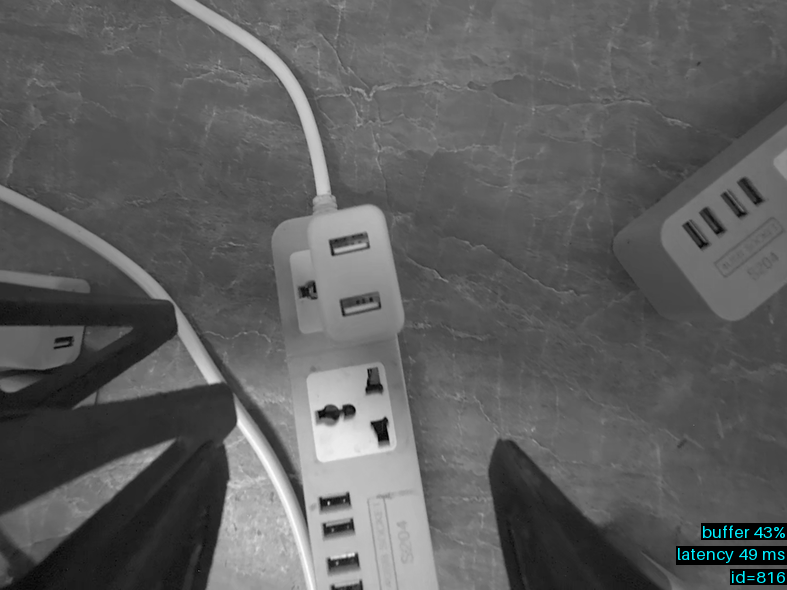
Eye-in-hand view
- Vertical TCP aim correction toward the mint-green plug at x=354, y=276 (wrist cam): Up
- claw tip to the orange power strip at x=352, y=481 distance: 6.7 centimetres
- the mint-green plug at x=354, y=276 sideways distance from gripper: Right by 0.1 centimetres
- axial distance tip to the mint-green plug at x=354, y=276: 3.7 centimetres
